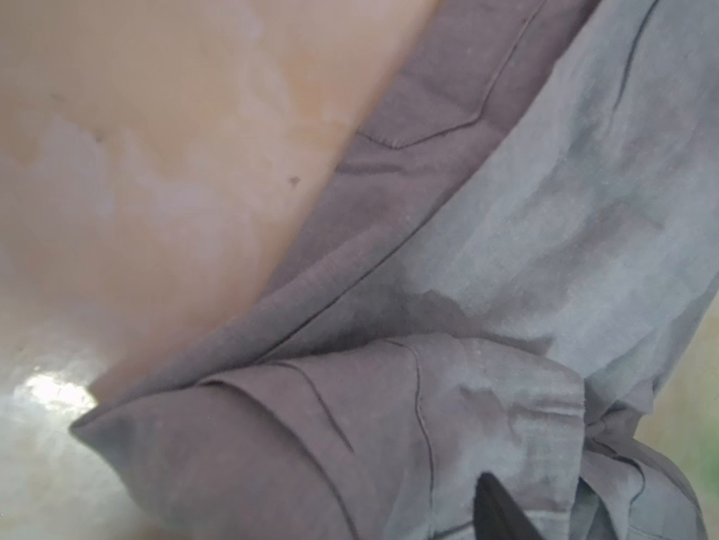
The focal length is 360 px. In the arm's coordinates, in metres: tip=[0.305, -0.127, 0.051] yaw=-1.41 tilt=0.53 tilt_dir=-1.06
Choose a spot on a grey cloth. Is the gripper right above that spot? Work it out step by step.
Grey cloth: at (437, 320)
Spot straight below the gripper: (312, 404)
Gap right in the picture: about 0.042 m
Gap up in the picture: about 0.029 m
Picture right, in the arm's axes = (cos(yaw), sin(yaw)) = (cos(-1.41), sin(-1.41)) = (0.160, -0.987)
Picture up, in the arm's axes = (-sin(yaw), cos(yaw)) = (0.987, 0.160)
Move = gap right * picture right + gap up * picture up = 0.042 * (0.160, -0.987) + 0.029 * (0.987, 0.160) = (0.035, -0.037) m
Goal = tip + move = (0.305, -0.127) + (0.035, -0.037) = (0.340, -0.164) m
Distance to move = sqrt(0.035^2 + (-0.037)^2) = 0.051 m
Lined up (within 0.02 m)? 0.051 >= 0.02, so no
